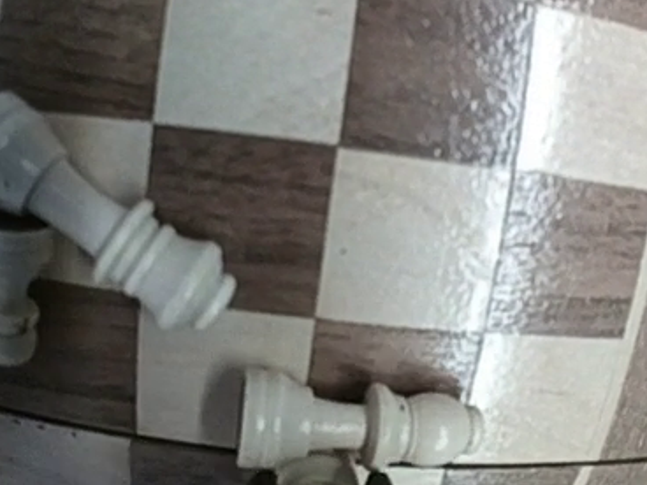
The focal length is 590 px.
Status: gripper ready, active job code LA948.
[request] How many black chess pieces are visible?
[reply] There are no black chess pieces in view.
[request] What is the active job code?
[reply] The active job code is LA948.
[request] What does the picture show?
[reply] White chess pieces lie on a glossy brown and cream checkered board.
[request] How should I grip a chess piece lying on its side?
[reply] Gently, around its narrow middle.
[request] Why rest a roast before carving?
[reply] Resting helps the meat keep more of its juices when it is cut.
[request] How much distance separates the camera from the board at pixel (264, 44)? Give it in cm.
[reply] Roughly 9.1 centimeters.
